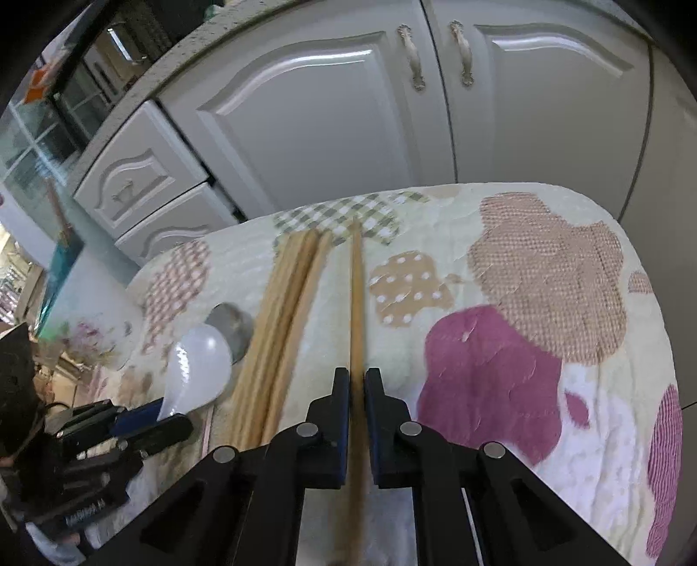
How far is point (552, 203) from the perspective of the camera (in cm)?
14.5

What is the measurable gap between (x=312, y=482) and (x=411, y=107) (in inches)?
17.30

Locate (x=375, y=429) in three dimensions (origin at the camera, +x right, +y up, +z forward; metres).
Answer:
(0.008, -0.040, 0.083)

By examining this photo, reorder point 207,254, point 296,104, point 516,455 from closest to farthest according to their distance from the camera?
point 516,455 < point 207,254 < point 296,104

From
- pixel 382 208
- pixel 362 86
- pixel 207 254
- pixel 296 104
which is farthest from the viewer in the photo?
pixel 296 104

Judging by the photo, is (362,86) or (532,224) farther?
(362,86)

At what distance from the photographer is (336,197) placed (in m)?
0.48

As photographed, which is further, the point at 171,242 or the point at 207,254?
the point at 171,242

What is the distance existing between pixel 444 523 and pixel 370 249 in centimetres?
15.8

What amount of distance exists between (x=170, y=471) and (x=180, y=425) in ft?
0.16

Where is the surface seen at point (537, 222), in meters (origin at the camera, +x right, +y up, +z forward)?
(0.125, 0.058, 0.142)

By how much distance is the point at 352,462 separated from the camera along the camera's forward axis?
0.11 m

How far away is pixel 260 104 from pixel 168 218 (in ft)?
1.14

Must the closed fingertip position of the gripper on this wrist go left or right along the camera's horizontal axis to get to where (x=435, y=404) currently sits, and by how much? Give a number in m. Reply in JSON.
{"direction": "right", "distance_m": 0.038}

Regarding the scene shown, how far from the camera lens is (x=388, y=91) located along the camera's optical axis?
0.29 metres

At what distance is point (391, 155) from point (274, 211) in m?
0.27

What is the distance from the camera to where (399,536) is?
0.281 ft

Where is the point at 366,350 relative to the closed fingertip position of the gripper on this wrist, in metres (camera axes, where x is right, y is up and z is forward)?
(0.007, 0.014, 0.011)

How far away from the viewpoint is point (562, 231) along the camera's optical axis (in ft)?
0.43

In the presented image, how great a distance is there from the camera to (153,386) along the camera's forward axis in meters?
0.18

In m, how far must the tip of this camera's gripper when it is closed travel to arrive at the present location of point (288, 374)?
0.04

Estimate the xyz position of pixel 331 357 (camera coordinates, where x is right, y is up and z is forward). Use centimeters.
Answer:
(-1.1, -2.6, 14.4)

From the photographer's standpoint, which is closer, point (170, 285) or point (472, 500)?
point (472, 500)

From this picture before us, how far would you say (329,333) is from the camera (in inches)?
5.99

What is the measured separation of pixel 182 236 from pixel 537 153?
2.515ft

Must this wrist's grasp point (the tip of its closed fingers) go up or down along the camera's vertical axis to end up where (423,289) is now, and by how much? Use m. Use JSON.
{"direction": "up", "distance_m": 0.047}

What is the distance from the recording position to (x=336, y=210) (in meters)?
0.21
